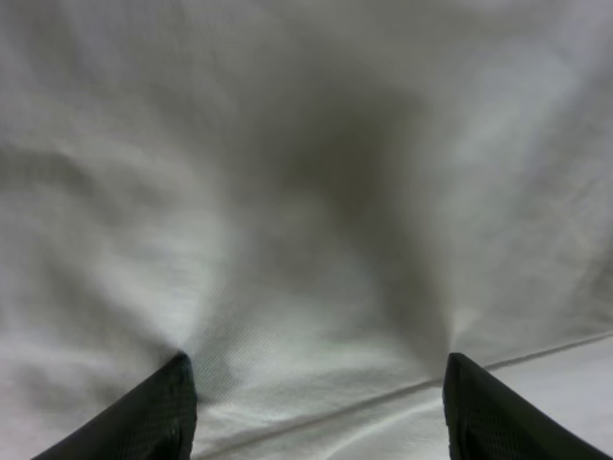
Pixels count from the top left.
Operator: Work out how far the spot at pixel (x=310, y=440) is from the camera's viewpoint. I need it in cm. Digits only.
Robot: 11.2
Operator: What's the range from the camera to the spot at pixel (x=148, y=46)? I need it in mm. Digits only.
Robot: 66
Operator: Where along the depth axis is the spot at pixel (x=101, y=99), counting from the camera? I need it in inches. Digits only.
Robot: 2.7
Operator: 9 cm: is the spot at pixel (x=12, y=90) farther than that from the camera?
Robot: no
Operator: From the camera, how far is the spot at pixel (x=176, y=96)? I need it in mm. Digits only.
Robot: 70
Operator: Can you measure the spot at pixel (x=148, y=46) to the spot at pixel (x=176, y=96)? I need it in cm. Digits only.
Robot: 0.8
